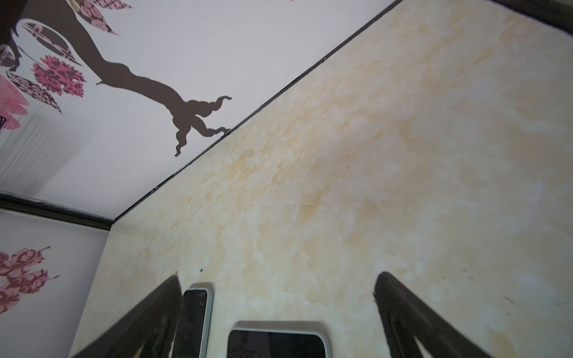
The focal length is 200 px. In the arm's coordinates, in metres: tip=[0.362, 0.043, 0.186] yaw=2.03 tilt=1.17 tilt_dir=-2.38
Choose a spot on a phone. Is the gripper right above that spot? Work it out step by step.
Phone: pixel (251, 342)
Where the gripper would land: (371, 301)
Error right in the picture ~ -0.157 m
Error up in the picture ~ -0.036 m
Picture right, in the arm's axes = (cos(yaw), sin(yaw)) = (cos(2.03), sin(2.03)) = (-0.443, 0.896)
Picture up, in the arm's axes = (-sin(yaw), cos(yaw)) = (-0.896, -0.443)
Move = error right * picture right + error up * picture up = -0.157 * (-0.443, 0.896) + (-0.036) * (-0.896, -0.443) = (0.102, -0.125) m
Target = tip + move = (0.362, 0.043) + (0.102, -0.125) = (0.464, -0.082) m
Length of the move = sqrt(0.102**2 + (-0.125)**2) = 0.161 m
Lined up (within 0.02 m)? 0.161 >= 0.02, so no
